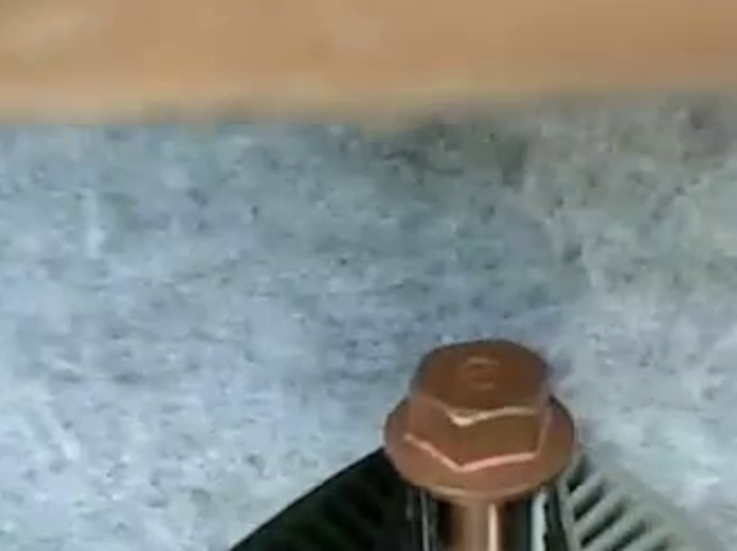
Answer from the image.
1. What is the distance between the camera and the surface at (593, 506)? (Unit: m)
Its depth is about 0.103 m.
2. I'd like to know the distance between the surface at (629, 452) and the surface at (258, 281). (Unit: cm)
About 4.4 cm.
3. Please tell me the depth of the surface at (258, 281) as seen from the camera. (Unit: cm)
It's roughly 10.4 cm from the lens.
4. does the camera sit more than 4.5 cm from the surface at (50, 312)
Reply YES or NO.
YES
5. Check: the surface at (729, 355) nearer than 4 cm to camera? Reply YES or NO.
NO
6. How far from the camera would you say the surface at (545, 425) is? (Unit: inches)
Estimated at 4.0 in.
